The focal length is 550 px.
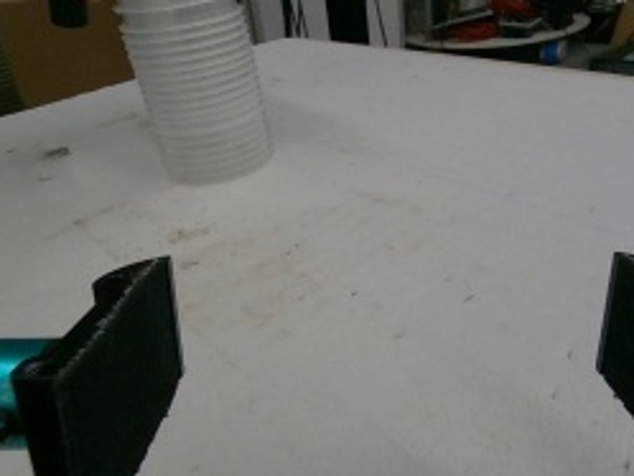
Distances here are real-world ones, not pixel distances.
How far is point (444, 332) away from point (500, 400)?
0.034m

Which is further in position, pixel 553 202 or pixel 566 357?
pixel 553 202

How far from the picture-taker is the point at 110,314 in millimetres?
75

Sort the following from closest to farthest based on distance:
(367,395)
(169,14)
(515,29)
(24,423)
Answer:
(24,423), (367,395), (169,14), (515,29)

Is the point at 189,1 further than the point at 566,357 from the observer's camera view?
Yes

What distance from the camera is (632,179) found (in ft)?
0.858

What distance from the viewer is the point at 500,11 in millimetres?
2458

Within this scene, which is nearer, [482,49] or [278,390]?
[278,390]

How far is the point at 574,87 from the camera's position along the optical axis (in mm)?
386

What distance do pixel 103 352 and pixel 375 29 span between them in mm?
1618

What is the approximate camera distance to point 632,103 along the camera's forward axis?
34.9 cm

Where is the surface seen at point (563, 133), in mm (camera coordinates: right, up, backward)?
(145, 61, -322)

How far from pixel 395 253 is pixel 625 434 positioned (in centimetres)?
11.5

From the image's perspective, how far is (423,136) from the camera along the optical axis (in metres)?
0.348

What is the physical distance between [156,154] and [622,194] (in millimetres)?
290

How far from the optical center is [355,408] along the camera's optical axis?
16.3cm

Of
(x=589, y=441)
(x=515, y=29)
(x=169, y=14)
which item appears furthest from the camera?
(x=515, y=29)

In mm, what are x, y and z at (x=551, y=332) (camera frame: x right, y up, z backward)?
(77, -31, -179)

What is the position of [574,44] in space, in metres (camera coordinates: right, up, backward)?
(1.048, 0.787, -2.254)

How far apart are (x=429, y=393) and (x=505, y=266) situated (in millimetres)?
74

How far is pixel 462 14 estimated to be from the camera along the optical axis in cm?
282.9

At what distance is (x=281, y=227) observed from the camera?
10.63 inches

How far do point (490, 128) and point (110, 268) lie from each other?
235 millimetres
